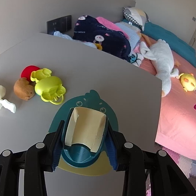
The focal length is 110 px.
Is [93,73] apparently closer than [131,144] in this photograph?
No

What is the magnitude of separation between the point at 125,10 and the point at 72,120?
1.764 metres

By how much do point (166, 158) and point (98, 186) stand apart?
11.9 centimetres

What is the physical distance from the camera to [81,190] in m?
0.123

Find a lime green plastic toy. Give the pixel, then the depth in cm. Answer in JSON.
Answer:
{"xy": [50, 89], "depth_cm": 18.6}

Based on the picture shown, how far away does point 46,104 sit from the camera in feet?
0.639

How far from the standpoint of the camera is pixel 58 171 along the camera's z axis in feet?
0.437

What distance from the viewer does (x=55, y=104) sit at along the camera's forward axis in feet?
0.630

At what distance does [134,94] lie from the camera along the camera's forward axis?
253 millimetres

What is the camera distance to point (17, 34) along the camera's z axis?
0.285 metres

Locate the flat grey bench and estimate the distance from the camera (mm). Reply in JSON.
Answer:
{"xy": [103, 76], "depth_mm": 267}

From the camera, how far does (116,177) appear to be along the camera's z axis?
0.143 meters

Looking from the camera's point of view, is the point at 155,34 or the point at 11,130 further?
the point at 155,34

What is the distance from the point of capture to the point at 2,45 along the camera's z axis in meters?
0.250

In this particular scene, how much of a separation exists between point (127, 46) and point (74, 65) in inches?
13.11

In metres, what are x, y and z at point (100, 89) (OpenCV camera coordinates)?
(0.006, -0.019, 0.242)

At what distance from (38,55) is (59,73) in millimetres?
107

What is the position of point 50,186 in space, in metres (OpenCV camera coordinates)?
(-0.063, 0.126, 0.116)

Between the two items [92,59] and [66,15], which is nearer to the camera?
[92,59]

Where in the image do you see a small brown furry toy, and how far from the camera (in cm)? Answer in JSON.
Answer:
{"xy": [23, 89], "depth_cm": 17.2}
